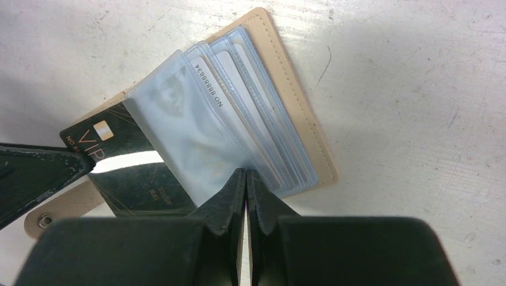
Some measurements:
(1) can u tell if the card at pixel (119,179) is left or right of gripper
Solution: Hmm, left.
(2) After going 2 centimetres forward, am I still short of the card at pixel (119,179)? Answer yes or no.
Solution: no
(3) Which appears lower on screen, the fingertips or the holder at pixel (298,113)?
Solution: The fingertips are lower in the image.
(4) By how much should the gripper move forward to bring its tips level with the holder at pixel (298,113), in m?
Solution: I'd say 0.021 metres.
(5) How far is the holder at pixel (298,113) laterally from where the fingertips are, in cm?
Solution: From here, 2.9 centimetres right.
